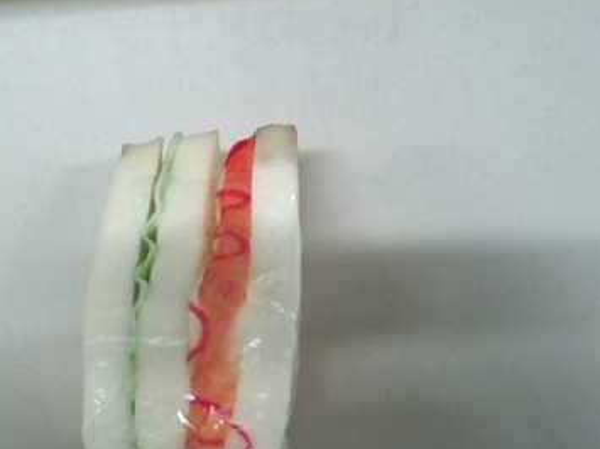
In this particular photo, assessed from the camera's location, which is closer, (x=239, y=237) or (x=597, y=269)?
(x=239, y=237)

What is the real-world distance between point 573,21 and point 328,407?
0.145 m

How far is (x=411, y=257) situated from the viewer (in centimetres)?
22.0

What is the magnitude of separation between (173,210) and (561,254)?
13.9cm

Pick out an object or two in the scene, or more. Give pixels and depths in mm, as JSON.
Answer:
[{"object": "sandwich", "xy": [193, 365], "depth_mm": 127}, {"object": "tray", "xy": [534, 213], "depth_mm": 221}]

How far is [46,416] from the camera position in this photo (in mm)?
218

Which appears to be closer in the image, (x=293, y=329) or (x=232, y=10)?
(x=293, y=329)

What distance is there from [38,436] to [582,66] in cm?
21.8

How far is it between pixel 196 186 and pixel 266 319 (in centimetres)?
3.6

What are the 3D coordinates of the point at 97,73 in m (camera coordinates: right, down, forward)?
(-0.065, -0.048, 0.208)

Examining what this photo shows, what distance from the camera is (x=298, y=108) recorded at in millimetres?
213

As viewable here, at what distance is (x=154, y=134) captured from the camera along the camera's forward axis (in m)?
0.211

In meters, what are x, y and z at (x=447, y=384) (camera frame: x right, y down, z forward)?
(0.050, 0.055, 0.226)

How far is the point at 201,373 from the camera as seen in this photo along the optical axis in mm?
127

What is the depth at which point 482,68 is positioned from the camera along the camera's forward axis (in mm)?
215

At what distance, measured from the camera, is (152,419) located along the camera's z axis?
0.398 ft

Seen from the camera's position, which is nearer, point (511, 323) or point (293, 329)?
point (293, 329)

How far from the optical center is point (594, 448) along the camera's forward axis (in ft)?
0.759
